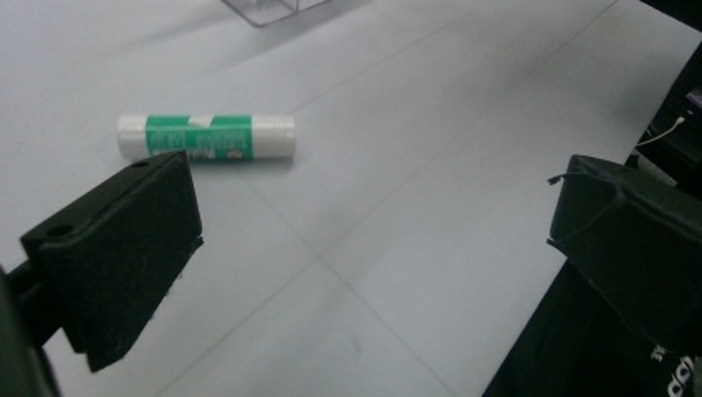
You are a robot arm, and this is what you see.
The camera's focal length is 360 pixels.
> what depth is the green glue stick at (206, 138) at
Use mm. Number only.
200
> depth from camera for point (326, 184)
Use mm. Number only.
222
> Does point (613, 338) appear closer to the camera than point (467, 379) in this picture? True or false?
false
